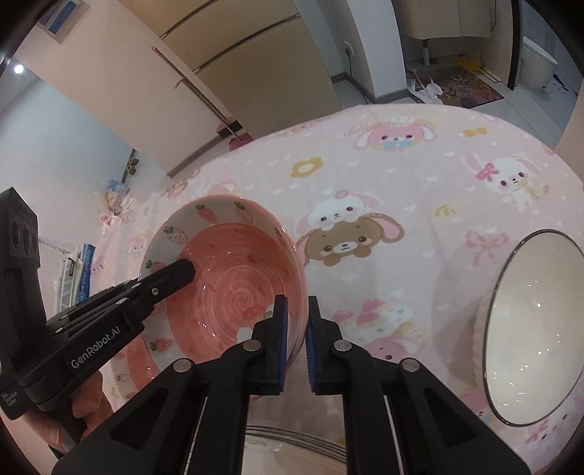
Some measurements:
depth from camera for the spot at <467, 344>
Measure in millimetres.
115 mm
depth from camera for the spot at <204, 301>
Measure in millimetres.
158 mm
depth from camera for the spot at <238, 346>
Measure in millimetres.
77 mm
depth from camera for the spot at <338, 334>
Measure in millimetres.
88 mm
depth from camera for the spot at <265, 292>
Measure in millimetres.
153 mm
